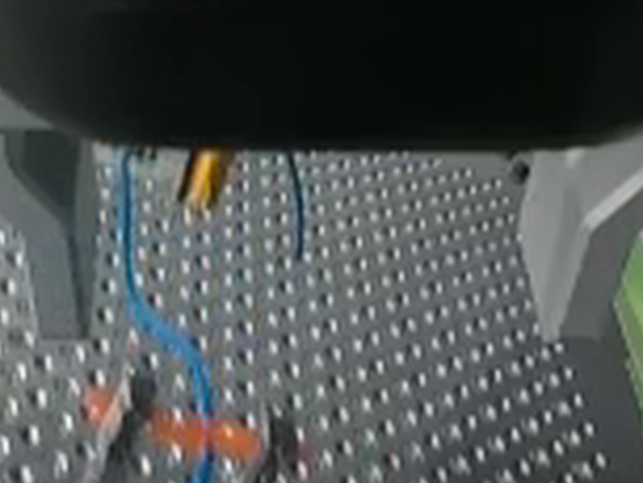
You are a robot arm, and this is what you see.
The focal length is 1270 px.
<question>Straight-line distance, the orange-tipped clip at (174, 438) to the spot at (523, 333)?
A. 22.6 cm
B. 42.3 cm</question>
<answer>A. 22.6 cm</answer>
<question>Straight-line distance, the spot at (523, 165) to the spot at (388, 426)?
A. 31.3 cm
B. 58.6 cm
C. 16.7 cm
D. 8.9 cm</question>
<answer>A. 31.3 cm</answer>
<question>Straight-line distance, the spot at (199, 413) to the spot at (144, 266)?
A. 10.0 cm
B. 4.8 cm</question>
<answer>A. 10.0 cm</answer>
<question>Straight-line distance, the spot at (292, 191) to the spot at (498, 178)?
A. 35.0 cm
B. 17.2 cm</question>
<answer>B. 17.2 cm</answer>
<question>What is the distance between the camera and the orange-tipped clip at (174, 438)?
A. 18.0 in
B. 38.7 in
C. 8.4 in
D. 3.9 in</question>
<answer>A. 18.0 in</answer>
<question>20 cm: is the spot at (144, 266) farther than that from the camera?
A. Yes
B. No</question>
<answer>A. Yes</answer>
